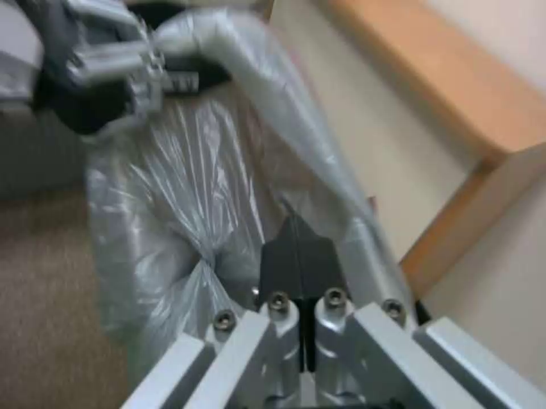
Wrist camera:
closer to camera: pixel <425, 140> or pixel <74, 307>? Answer: pixel <425, 140>
Which has the larger distance to the camera, pixel <418, 243> or pixel <356, 138>? Answer: pixel <356, 138>
From this vantage point, how far off is pixel <66, 243>? [inches] Answer: ~20.8 inches
Tell which is farther away: pixel <333, 59> or pixel <141, 86>. Answer: pixel <333, 59>
I'm wondering how far pixel <66, 243> is from pixel <418, 243>. [inches] Answer: ~23.6 inches
Measure the straight-line distance from pixel <356, 138> to pixel <425, 140>. [inches] Answer: ~3.5 inches
